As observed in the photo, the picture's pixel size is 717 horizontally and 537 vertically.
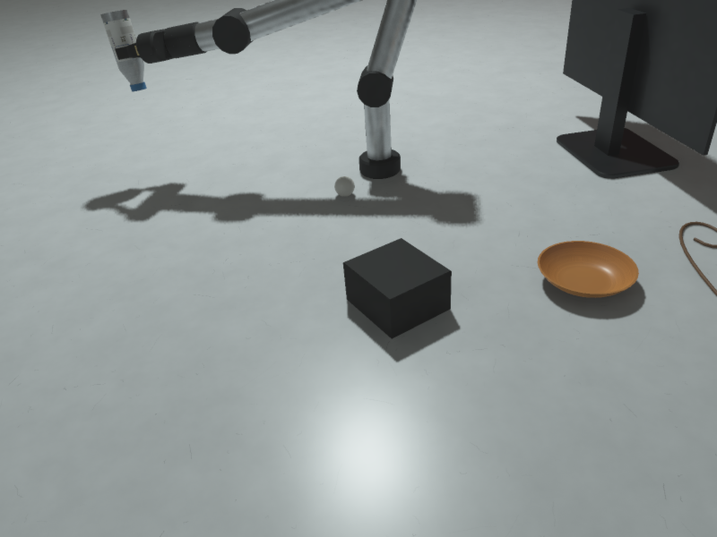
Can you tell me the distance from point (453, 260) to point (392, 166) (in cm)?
33.2

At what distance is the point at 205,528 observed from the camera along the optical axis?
0.573 meters

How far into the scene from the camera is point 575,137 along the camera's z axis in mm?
1279

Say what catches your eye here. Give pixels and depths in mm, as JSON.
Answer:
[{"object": "monitor", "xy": [643, 80], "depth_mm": 1083}, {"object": "box", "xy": [397, 286], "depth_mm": 769}, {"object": "bottle", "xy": [121, 39], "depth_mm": 1109}, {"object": "ball", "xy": [344, 186], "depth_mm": 1116}]

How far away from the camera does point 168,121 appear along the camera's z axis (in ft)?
5.216

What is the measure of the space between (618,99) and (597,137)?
0.107 meters

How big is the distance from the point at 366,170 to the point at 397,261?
424mm

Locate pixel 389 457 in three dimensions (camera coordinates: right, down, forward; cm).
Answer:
(3.3, 20.4, 62.7)

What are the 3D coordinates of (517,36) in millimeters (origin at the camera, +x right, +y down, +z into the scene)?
(572, -836, 2091)

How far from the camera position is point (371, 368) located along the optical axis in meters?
0.742

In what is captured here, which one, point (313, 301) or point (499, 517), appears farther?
point (313, 301)

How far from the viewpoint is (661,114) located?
1.045 meters

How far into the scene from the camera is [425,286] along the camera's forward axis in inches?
30.52

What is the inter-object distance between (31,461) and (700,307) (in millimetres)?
864

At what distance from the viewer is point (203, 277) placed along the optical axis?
94.3cm

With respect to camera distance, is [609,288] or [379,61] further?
[379,61]

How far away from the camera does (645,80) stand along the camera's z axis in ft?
3.526

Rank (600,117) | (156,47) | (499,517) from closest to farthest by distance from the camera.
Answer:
(499,517) < (156,47) < (600,117)
